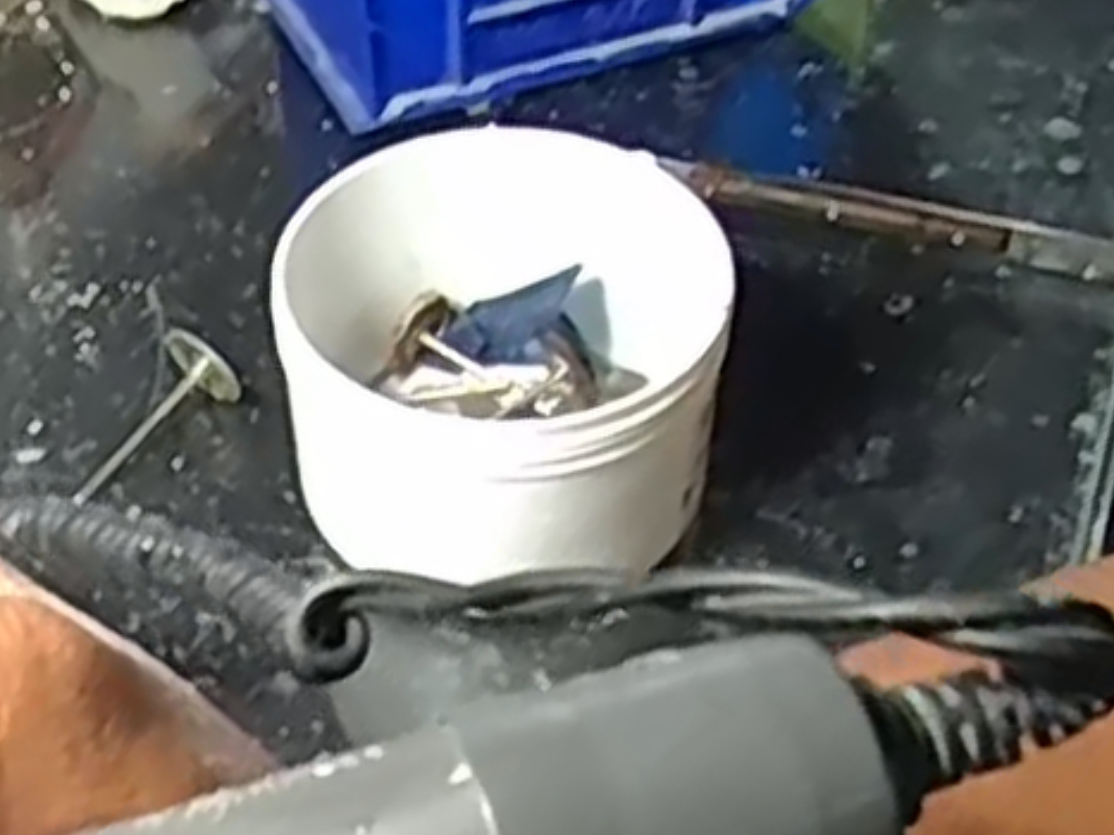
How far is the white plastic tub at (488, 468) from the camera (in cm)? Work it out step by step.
Edges: (269, 315), (734, 315)
Actual size ≈ 10.1 cm
Size in pixels = 734 - 269 = 465 px
Focal length ≈ 1670 px
Distance = focal length * actual size / size in pixels = 1670 * 10.1 / 465 = 36.3 cm
